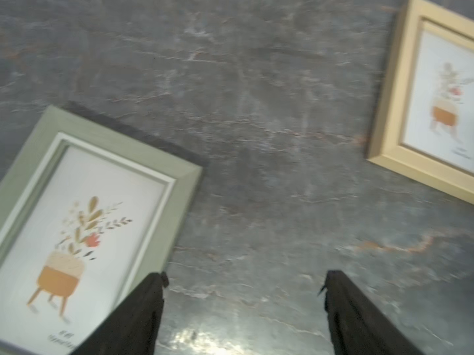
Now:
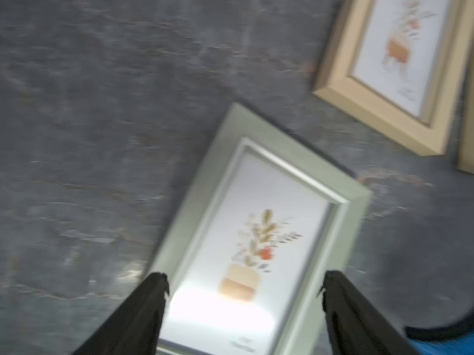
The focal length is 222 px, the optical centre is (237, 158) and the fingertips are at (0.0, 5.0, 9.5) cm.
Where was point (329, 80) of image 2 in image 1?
[382, 148]
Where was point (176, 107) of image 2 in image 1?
[252, 181]
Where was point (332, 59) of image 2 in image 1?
[381, 130]
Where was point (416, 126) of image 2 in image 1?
out of view
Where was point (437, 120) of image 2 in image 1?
out of view
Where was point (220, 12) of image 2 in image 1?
[283, 105]
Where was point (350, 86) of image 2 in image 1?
[402, 152]
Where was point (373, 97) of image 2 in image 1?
[427, 159]
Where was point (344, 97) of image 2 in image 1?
[395, 161]
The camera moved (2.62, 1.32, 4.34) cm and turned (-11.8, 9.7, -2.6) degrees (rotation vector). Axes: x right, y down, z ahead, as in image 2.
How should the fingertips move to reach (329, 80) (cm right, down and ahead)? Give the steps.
In image 1: (382, 148)
Lens distortion: small, but non-square pixels can throw off triangulation
Depth ~ 18.8 cm
Right of the camera ~ 7.8 cm
Down from the camera ~ -6.3 cm
Offset = (right, down, depth) - fingertips = (7.8, -6.3, 18.8) - (0.0, 5.0, 9.5) = (7.8, -11.3, 9.3) cm
Between the fingers? no
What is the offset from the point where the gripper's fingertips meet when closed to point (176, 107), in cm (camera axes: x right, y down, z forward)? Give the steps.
In image 1: (252, 181)
Lens distortion: small
With the camera's turn undone = (252, 181) rotated by (11.8, -9.7, 2.6) degrees = (214, 135)
Shift in x = 214 - 176 = 38 px
Pixels from centre = 214 - 237 = -23 px
Depth = (focal length * move right - pixels from centre * move ahead) / shift = (222 * 2.62 - (-23) * 4.34) / 38 = (581.64 - (-99.82)) / 38 = 681.46 / 38 = 17.9 cm
Right of the camera ~ -4.9 cm
Down from the camera ~ -3.9 cm
Offset = (right, down, depth) - fingertips = (-4.9, -3.9, 17.9) - (0.0, 5.0, 9.5) = (-4.9, -8.9, 8.4) cm
Between the fingers? no
